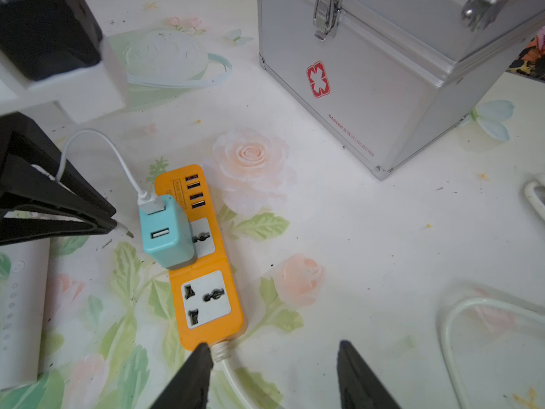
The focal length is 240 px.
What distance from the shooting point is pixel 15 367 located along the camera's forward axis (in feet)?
0.579

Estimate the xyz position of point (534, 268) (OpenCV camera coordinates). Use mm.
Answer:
(255, 58, 230)

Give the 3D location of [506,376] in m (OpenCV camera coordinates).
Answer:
(0.189, 0.130, 0.187)

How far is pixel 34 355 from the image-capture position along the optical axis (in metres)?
0.186

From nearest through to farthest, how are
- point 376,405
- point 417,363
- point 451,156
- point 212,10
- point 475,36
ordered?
point 376,405, point 475,36, point 417,363, point 451,156, point 212,10

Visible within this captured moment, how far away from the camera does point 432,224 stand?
251 mm

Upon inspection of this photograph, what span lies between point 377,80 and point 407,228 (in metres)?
0.139

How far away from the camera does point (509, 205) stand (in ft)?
0.858

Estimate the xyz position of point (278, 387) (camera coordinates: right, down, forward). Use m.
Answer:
(0.004, 0.134, 0.182)

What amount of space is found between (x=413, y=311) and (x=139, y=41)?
511 mm

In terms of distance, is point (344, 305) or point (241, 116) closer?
point (344, 305)

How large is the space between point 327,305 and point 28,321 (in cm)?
24.8

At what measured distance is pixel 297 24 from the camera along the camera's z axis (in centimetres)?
27.5

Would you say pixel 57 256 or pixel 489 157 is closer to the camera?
pixel 57 256

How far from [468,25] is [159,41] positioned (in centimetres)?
41.3

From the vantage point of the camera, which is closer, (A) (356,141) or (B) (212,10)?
(A) (356,141)

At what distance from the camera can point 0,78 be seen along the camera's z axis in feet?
0.298

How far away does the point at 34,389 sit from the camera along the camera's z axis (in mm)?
181

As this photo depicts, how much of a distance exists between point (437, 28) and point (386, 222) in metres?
0.155

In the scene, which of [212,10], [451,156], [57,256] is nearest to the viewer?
[57,256]

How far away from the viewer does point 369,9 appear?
0.660 feet

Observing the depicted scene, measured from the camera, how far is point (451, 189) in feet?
0.889

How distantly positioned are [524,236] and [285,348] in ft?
0.878
